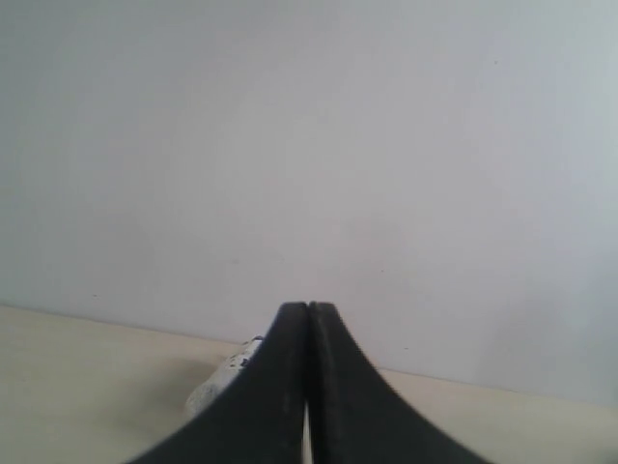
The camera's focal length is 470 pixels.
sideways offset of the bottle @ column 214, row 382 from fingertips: Left by 4.0 inches
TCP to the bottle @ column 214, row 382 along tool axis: 12.4 inches
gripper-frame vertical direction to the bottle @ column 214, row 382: Down
